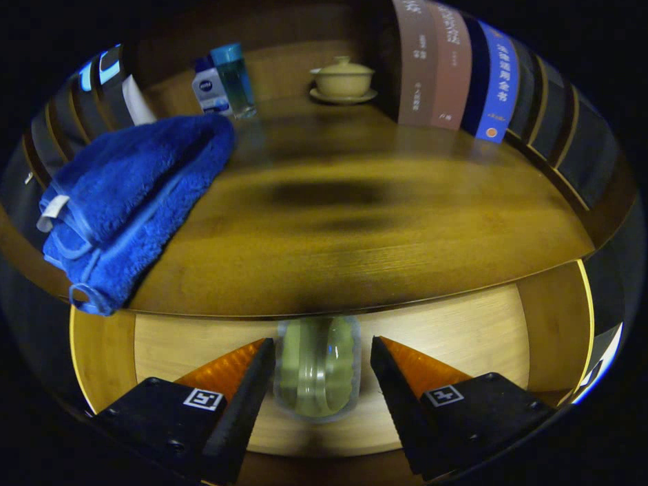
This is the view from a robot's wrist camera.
Please report the distance between the lens and point (x=186, y=144). Reply in plain English. I'd estimate 0.118 m.
Report the depth value at point (x=365, y=215). Reply in plain English. The depth is 0.118 m.
Give an estimate of the distance between the open drawer at (x=468, y=334) and point (x=201, y=359). Reply in plain English. Roughly 0.160 m in a straight line.
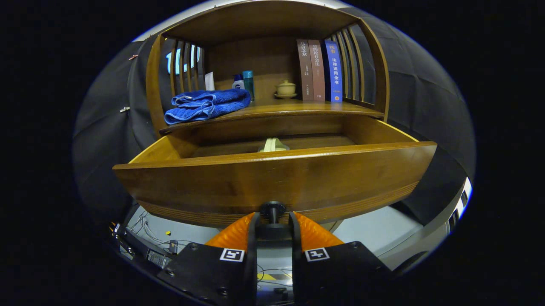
Please report the distance between the lens and the wooden drawer at (x=273, y=178). Reply in plain English. I'd estimate 0.117 m.
Report the depth value at the saucer at (x=285, y=96). Reply in plain English. The depth is 0.436 m.
Give an estimate of the distance between the folded blue towel at (x=207, y=105) and the saucer at (x=285, y=96). Reply in plain English. Roughly 0.288 m in a straight line.
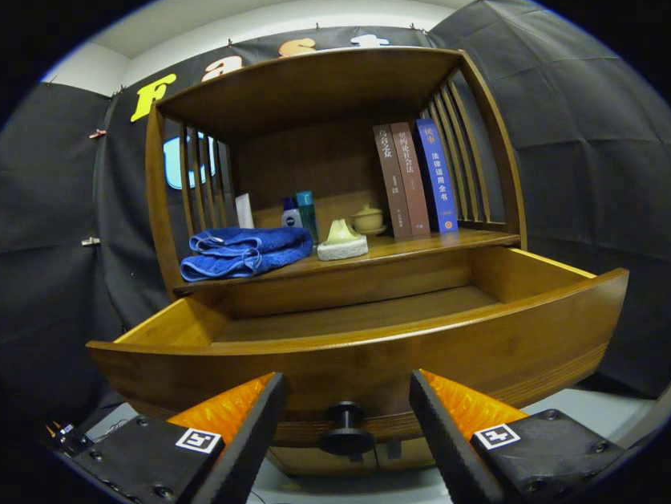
Please report the distance between the lens and the countertop at (x=422, y=248). Reply in plain English. I'd estimate 0.336 m.
Report the depth value at the wooden drawer at (x=357, y=348). Reply in plain English. The depth is 0.129 m.
Give an estimate of the distance between the countertop at (x=422, y=248) and the folded blue towel at (x=245, y=250). Reply in plain English. Roughly 0.246 m in a straight line.
